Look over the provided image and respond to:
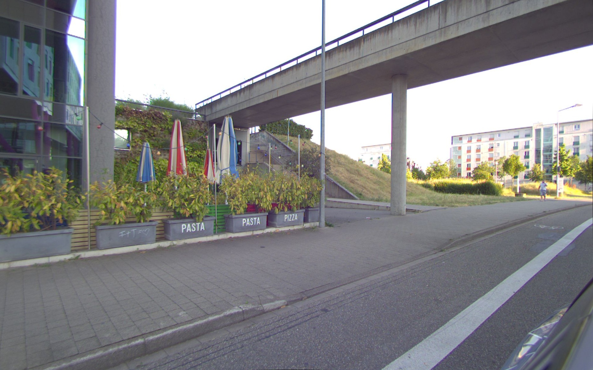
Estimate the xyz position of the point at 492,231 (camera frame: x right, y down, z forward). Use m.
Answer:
(5.81, 1.39, 8.90)

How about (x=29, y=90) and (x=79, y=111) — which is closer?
(x=79, y=111)

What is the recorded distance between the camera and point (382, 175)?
29722 millimetres

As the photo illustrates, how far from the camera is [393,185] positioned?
12.5 meters

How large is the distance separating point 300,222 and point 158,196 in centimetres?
386

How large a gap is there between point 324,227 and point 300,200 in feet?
3.55

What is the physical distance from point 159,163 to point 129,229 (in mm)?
14516

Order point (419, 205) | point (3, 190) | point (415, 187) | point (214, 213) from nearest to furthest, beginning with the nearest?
point (3, 190), point (214, 213), point (419, 205), point (415, 187)

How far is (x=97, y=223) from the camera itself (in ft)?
18.5

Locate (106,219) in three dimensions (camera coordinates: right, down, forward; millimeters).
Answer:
(-3625, 714, 5962)

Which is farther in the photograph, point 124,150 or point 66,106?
point 124,150

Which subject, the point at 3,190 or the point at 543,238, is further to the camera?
the point at 543,238

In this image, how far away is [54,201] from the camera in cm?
502

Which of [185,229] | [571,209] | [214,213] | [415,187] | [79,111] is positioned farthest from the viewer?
[415,187]

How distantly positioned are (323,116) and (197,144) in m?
14.1

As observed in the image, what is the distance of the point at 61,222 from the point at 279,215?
4.64 m

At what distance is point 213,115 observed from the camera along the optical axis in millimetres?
21136

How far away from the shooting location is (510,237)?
26.6 ft

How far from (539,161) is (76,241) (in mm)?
90509

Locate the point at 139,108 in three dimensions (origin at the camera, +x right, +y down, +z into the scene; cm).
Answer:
(-1098, -505, 2192)

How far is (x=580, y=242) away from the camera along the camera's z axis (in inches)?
297

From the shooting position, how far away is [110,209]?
5.84 m

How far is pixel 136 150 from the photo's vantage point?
60.5 ft
